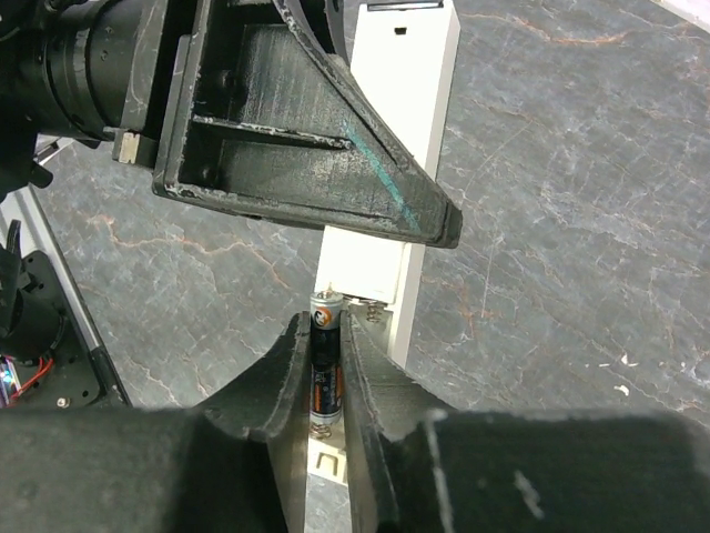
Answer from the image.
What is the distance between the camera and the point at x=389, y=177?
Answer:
About 138 mm from the camera.
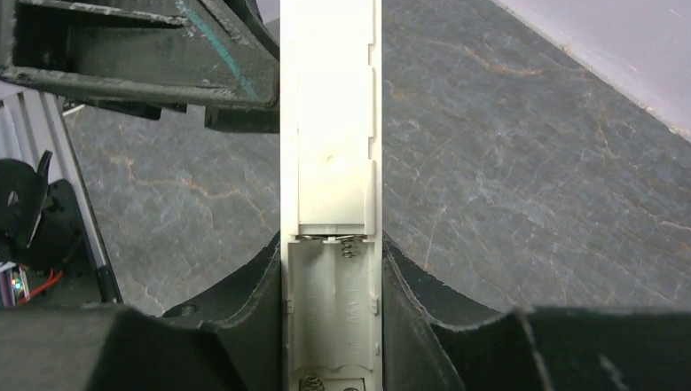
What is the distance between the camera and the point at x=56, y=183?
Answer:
About 492 mm from the camera.
